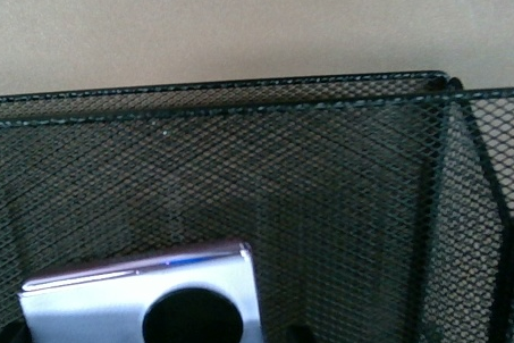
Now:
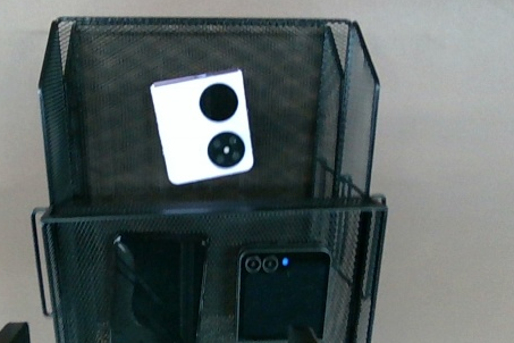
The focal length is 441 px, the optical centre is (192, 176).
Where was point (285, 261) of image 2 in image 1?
out of view
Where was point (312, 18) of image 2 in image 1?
[418, 61]
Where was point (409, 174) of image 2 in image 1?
out of view
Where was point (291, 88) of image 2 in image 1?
[370, 203]
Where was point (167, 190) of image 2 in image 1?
out of view
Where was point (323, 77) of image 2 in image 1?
[441, 181]
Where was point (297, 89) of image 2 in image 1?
[384, 204]
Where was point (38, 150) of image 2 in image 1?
out of view
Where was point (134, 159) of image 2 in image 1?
hidden
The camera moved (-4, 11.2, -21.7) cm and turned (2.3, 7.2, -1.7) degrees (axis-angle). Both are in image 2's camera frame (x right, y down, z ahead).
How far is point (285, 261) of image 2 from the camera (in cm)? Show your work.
In image 1: out of view, so can't triangulate
Depth ≈ 33.2 cm
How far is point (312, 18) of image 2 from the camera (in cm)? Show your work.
In image 1: (418, 61)
Lens distortion: small
With the camera's turn undone = (418, 61) rotated by (-2.3, -7.2, 1.7) degrees = (353, 91)
Disparity in y = 91 - 18 = 73 px
Pixels from centre = 91 - 176 = -85 px
Depth = (focal length × move down - pixels from centre × move ahead) / disparity = (441 × 11.2 - (-85) × (-21.7)) / 73 = (4939.2 - 1844.5) / 73 = 3094.7 / 73 = 42.4 cm
